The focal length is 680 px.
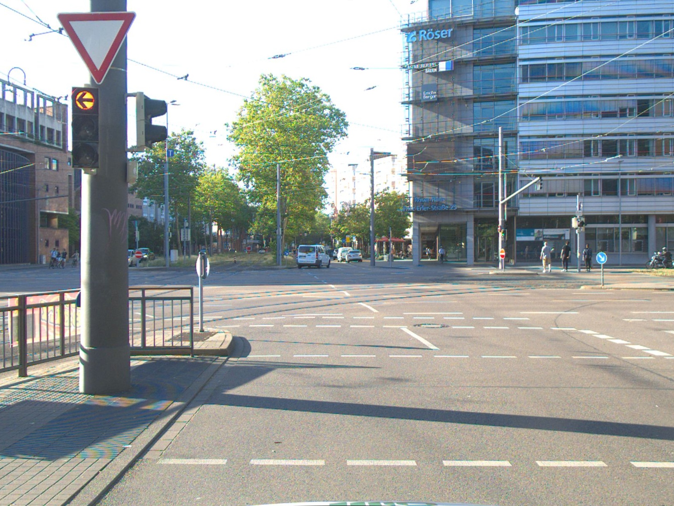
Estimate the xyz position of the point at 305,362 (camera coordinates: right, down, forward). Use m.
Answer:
(-0.44, 1.46, 9.56)

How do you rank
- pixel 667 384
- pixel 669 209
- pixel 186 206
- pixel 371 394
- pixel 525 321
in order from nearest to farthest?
pixel 371 394, pixel 667 384, pixel 525 321, pixel 669 209, pixel 186 206

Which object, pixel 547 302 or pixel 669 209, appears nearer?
pixel 547 302

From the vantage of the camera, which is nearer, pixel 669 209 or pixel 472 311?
pixel 472 311

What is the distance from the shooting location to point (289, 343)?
11.5 metres

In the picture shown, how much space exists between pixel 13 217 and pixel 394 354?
73375 millimetres

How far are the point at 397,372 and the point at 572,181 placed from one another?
181 feet

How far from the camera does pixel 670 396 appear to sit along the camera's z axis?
7329 mm

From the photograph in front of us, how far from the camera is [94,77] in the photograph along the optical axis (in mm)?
7285

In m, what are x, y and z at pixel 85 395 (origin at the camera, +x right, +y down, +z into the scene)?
(-2.66, 1.43, 7.25)

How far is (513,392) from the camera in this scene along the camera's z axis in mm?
7518

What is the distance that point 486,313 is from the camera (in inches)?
657

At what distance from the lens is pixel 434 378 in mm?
8342

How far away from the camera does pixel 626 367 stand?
360 inches

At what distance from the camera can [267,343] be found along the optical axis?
37.4 feet

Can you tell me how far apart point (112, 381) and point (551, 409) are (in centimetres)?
458

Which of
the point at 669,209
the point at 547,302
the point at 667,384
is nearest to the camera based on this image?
the point at 667,384

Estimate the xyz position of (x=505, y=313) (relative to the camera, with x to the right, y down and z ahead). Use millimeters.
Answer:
(4145, 1421, 16670)

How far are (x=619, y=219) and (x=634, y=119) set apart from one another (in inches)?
333

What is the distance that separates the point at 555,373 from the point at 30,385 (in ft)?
20.8

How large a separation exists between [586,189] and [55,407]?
58.8 m

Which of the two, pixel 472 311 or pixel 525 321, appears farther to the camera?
pixel 472 311

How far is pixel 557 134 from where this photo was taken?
2353 inches
